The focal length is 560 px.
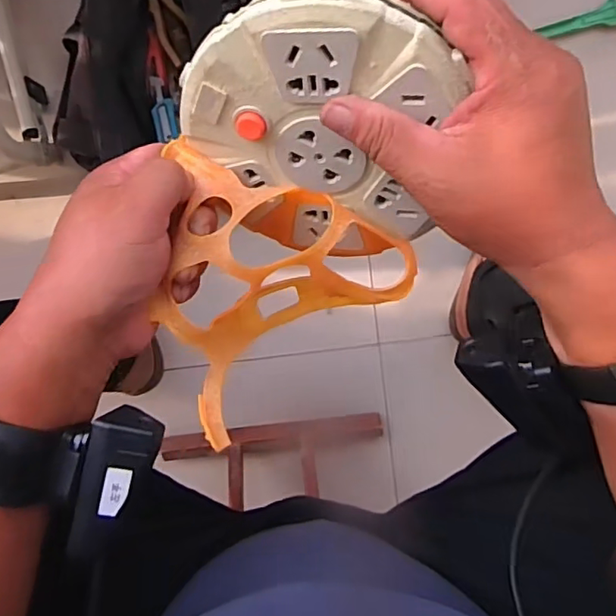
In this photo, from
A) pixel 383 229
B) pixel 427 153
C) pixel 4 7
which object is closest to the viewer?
pixel 427 153

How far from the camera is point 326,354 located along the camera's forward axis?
81.6cm

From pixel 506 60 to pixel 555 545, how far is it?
33.2 cm

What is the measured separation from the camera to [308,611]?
1.031ft

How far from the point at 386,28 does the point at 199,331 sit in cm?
18.2

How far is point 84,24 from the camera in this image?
0.626 m

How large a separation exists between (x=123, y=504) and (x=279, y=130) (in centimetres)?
20.5

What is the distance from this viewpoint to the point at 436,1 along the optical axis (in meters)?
0.238

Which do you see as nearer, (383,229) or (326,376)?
(383,229)

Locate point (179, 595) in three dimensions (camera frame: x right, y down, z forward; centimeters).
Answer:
(-8.1, 18.0, 35.7)

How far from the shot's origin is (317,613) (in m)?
0.311

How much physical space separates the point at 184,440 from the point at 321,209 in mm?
575

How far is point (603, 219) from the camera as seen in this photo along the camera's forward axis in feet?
0.855

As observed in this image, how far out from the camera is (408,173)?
257 mm

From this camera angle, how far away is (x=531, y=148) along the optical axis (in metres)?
0.232

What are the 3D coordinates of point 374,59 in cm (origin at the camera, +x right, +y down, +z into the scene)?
(2.9, -11.0, 24.8)

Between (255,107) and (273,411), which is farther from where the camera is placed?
(273,411)

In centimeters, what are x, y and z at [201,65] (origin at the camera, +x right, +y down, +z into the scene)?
(-5.3, -11.9, 26.7)

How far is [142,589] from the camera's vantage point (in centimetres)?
32.0

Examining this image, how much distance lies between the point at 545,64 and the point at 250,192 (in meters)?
0.151

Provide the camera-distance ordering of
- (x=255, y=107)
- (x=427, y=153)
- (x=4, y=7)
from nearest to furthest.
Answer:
(x=427, y=153) → (x=255, y=107) → (x=4, y=7)

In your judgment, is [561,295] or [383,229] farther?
[383,229]

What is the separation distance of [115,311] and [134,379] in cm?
47.9
